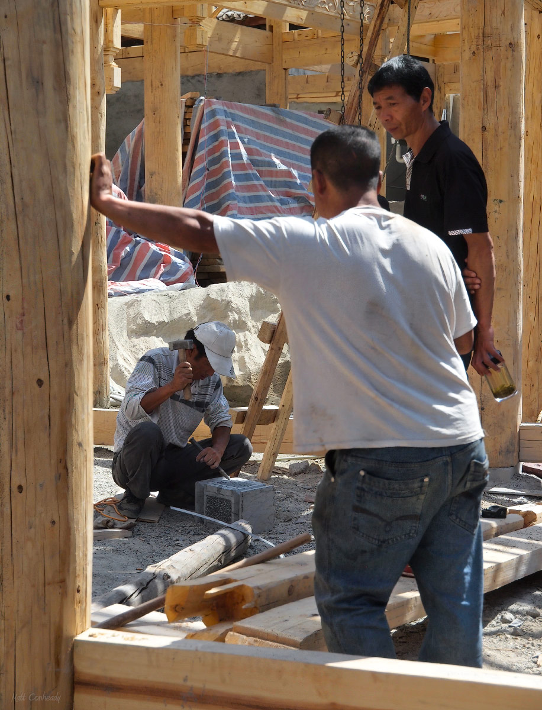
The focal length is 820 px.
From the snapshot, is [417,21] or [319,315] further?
[417,21]

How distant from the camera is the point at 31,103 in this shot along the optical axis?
2.14 meters

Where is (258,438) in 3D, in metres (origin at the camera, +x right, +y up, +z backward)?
(-0.10, -0.67, -6.60)

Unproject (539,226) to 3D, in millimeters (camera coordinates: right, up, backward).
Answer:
(2294, 1100, -7020)

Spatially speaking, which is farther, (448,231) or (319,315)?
(448,231)

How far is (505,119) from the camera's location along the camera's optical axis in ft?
18.1

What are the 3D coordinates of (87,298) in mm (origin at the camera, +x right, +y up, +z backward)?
(-515, 159, -2311)

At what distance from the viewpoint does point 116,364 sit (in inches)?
323

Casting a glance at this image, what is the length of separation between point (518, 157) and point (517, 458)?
6.85 feet

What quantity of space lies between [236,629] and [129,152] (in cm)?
891

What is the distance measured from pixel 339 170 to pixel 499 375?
4.59 ft

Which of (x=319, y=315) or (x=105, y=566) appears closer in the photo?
(x=319, y=315)

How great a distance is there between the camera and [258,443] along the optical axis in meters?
6.62

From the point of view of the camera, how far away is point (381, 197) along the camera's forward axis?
319cm

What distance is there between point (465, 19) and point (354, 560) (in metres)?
4.63

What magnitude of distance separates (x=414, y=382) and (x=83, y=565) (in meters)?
1.09

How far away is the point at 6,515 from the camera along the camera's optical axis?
7.28ft

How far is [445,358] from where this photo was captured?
2117 mm

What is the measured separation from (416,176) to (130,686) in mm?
2256

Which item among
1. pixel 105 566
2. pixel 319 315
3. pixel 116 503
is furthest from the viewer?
pixel 116 503

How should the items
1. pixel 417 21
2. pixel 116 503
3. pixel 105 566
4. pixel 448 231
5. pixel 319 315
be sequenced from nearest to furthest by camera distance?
pixel 319 315 → pixel 448 231 → pixel 105 566 → pixel 116 503 → pixel 417 21

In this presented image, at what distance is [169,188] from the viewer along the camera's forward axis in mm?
9148

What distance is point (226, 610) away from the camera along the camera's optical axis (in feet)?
10.2
